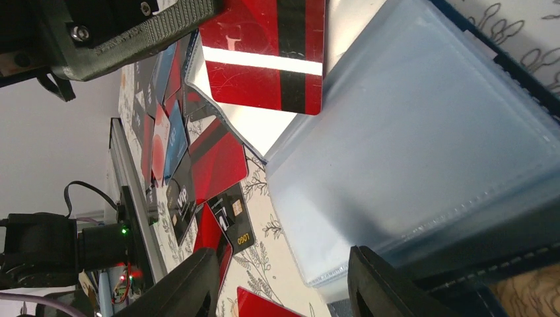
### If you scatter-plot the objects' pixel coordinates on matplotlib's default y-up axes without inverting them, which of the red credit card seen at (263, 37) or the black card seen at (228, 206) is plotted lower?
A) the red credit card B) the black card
A)

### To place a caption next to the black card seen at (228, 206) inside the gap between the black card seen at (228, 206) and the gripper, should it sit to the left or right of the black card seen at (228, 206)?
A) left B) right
B)

